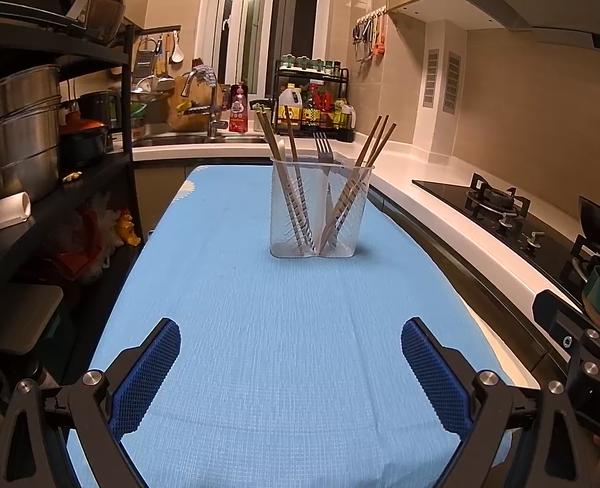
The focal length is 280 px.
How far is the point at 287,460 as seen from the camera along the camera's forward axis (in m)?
0.172

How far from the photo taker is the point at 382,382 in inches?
9.79

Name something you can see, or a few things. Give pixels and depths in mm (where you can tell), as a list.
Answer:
- metal fork (325, 150)
- black shelf rack (88, 181): 563 mm
- clear plastic utensil holder (321, 211)
- blue cloth (292, 331): 305 mm

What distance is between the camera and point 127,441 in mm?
155

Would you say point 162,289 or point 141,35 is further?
point 141,35

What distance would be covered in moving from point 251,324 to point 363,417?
0.533 feet

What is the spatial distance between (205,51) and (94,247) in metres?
1.284

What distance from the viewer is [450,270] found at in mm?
517

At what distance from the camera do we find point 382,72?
3.401 ft

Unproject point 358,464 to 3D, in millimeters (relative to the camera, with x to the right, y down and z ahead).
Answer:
(49, 180, 170)

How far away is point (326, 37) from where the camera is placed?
52.70 inches

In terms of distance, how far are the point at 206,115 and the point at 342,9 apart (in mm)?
1059

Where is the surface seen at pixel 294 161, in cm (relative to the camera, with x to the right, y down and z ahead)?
(-0.8, -11.5, 37.9)

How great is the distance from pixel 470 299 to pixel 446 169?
0.843m

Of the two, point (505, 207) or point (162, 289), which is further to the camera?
point (505, 207)

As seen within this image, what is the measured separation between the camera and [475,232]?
0.478 m

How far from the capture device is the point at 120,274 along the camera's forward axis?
0.813 metres

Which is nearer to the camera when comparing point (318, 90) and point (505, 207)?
point (505, 207)
